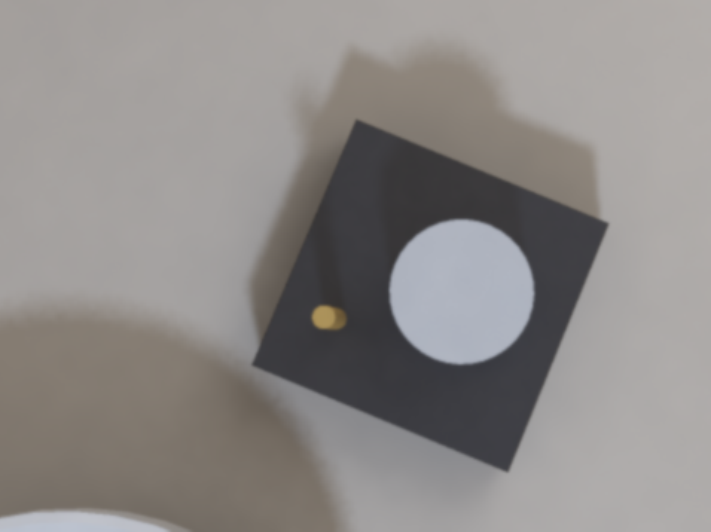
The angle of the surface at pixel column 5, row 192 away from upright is 90°.
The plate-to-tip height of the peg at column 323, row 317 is 58 millimetres.
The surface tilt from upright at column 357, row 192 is 90°.
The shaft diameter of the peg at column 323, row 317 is 8 millimetres.
